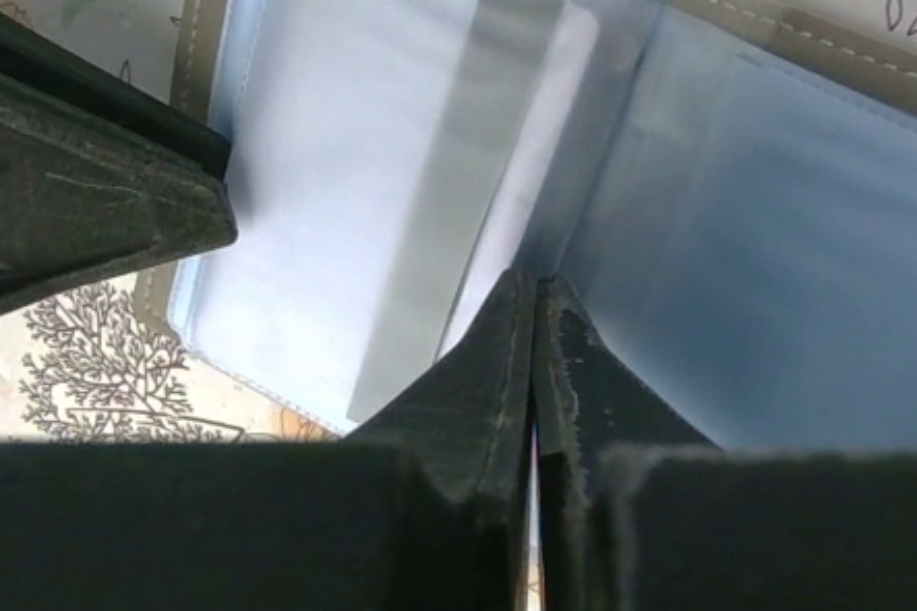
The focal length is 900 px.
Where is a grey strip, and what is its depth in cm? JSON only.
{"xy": [516, 9], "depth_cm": 13.6}
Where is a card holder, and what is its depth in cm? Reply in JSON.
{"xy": [851, 245], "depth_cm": 13.3}
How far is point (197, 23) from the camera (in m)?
0.171
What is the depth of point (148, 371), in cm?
19.2
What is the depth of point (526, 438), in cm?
8.7
